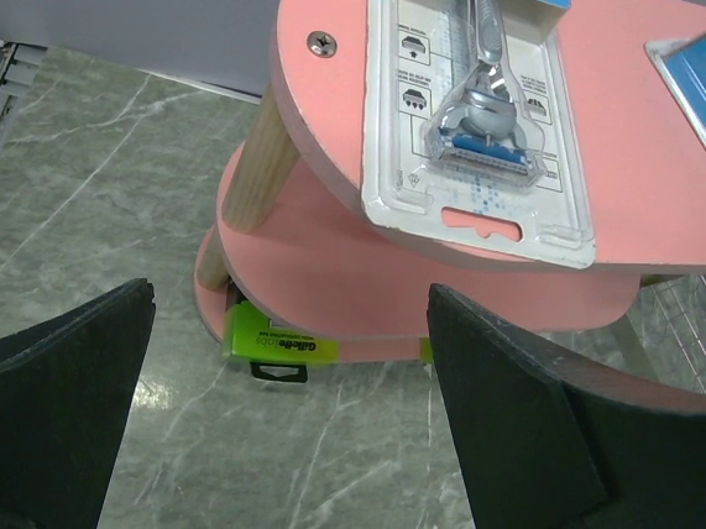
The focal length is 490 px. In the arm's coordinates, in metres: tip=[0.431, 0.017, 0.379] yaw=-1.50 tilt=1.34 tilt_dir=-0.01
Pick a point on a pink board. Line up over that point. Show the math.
Pink board: at (644, 157)
Spot straight below the gripper: (180, 406)
Gap right in the image ≈ 0.177 m
Gap up in the image ≈ 0.089 m
Image right, in the arm's axes = (cos(yaw), sin(yaw)) = (cos(-1.50), sin(-1.50)) = (0.071, -0.997)
Image up, in the arm's axes = (-sin(yaw), cos(yaw)) = (0.997, 0.071)
Move = gap right * image right + gap up * image up = 0.177 * (0.071, -0.997) + 0.089 * (0.997, 0.071) = (0.101, -0.170) m
New position = tip + move = (0.431, 0.017) + (0.101, -0.170) = (0.532, -0.153) m
Length of the move = sqrt(0.101^2 + (-0.170)^2) = 0.198 m
Already lined up (within 0.02 m)? 0.198 >= 0.02, so no
